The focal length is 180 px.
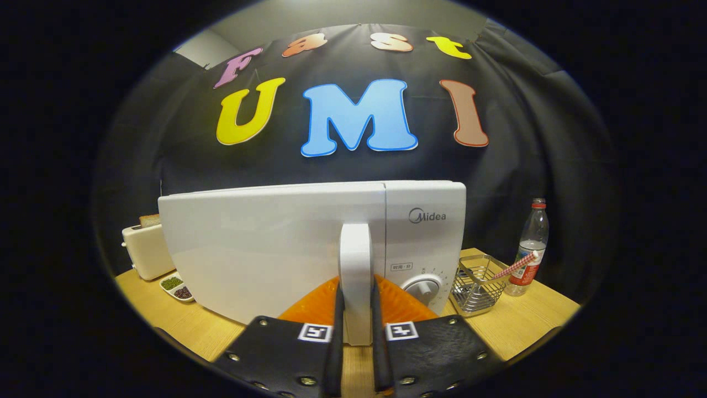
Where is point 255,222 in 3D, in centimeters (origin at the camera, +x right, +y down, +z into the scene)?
(-8.9, 1.6, 13.8)

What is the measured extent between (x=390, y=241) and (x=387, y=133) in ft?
1.392

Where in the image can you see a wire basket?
(478, 284)

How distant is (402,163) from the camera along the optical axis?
0.475 metres

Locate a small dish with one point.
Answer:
[176, 288]

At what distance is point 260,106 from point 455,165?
683 millimetres

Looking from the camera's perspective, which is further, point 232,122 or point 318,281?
point 232,122

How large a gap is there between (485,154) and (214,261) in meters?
0.700

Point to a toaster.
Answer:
(144,248)

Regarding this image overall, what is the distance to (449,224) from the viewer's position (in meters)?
0.136

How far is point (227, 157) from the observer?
19.38 inches

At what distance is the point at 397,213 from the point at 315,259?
0.078 meters

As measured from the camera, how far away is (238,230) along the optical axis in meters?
0.140

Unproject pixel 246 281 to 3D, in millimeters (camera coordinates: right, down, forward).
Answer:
(-116, 90, 146)

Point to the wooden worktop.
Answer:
[166,314]

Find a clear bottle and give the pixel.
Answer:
[532,248]

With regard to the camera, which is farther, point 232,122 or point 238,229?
point 232,122

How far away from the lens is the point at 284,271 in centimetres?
14.2

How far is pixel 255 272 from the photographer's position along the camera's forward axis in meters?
0.144

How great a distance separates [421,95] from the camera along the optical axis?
443 millimetres

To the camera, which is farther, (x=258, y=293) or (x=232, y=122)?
(x=232, y=122)

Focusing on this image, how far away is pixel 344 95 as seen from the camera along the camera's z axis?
1.509ft
